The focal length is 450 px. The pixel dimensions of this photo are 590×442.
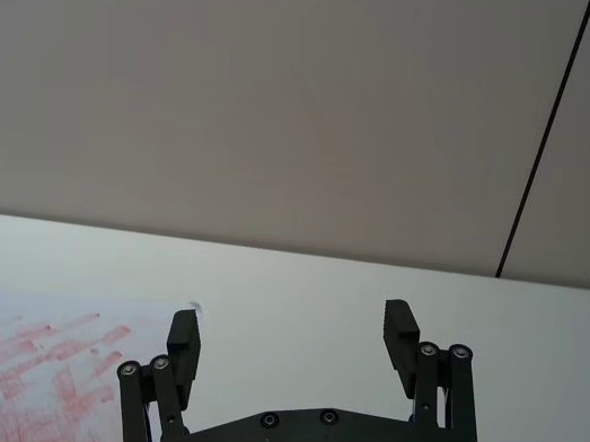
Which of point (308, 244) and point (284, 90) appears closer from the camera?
point (284, 90)

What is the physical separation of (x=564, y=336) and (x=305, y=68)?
336 millimetres

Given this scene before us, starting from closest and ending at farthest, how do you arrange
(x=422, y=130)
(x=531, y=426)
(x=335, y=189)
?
(x=531, y=426), (x=422, y=130), (x=335, y=189)

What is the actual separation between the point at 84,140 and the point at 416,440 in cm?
42.7

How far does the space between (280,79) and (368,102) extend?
8.1 cm

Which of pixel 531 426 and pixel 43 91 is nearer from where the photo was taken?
pixel 531 426

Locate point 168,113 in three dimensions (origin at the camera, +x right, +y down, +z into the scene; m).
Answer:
(-0.120, -0.102, 0.413)

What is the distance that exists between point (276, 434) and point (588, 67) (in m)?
0.394

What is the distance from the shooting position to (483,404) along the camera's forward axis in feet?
1.123

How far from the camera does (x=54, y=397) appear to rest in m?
0.309

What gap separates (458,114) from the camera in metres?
0.393

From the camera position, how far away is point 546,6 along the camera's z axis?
34.2 centimetres

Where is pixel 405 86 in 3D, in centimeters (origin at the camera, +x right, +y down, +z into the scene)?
(9.6, -11.8, 38.4)

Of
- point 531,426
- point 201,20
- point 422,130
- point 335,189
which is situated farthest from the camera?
point 335,189

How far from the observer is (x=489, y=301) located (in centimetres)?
43.9

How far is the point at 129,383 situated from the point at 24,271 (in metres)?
0.336

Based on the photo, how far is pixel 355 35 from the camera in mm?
366

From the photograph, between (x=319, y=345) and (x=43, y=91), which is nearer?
(x=319, y=345)

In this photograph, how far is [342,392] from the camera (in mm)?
338

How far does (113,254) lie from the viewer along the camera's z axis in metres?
0.445

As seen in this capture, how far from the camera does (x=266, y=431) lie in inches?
4.32

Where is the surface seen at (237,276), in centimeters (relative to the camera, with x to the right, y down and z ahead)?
(-5.6, 5.4, 43.5)

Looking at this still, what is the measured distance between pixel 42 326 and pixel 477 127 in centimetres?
41.1
